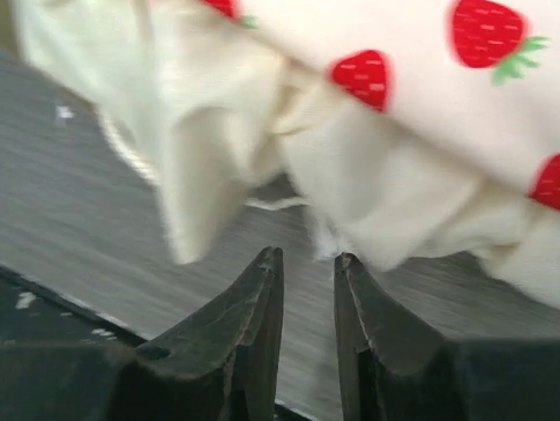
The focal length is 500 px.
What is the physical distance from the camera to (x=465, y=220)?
0.388ft

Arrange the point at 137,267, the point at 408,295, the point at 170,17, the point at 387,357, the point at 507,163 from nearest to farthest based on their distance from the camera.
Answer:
1. the point at 387,357
2. the point at 507,163
3. the point at 170,17
4. the point at 408,295
5. the point at 137,267

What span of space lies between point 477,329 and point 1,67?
34.5cm

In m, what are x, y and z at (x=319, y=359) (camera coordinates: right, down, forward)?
(0.019, 0.072, 0.241)

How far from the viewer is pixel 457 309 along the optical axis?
0.230 m

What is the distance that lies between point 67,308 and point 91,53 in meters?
0.172

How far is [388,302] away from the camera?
10.2 centimetres

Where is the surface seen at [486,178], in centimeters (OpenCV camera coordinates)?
(4.9, -0.7, 11.4)

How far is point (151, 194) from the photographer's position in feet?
0.959

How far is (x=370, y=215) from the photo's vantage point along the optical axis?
125mm

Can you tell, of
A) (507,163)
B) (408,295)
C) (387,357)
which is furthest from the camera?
(408,295)

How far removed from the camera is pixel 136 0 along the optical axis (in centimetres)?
14.6

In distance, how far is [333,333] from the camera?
0.243 meters

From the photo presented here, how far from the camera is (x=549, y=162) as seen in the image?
0.097m

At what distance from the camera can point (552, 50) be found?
9.6 cm

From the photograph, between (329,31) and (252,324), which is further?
(329,31)

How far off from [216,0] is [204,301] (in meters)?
0.175

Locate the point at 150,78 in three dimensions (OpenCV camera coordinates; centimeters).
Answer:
(-3.6, -3.7, 14.1)

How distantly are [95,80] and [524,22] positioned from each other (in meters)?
0.129

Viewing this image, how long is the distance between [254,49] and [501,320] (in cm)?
17.2

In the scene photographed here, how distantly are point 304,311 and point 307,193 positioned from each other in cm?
13.1

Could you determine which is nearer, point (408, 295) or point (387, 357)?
point (387, 357)

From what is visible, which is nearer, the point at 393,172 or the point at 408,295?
the point at 393,172
